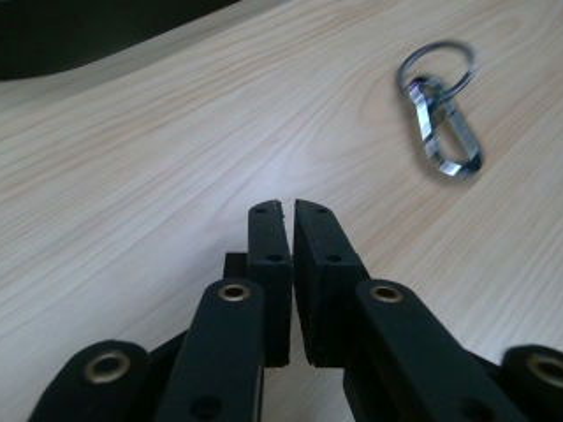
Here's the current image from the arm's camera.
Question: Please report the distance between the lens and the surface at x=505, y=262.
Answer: 13.3 centimeters

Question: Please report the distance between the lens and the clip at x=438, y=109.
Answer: 15.3 centimeters

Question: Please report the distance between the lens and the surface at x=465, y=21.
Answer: 20.4 centimeters

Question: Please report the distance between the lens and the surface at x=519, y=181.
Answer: 15.3 centimeters

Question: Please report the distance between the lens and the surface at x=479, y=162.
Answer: 14.7 centimeters

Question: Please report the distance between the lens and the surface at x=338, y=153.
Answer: 14.7 centimeters

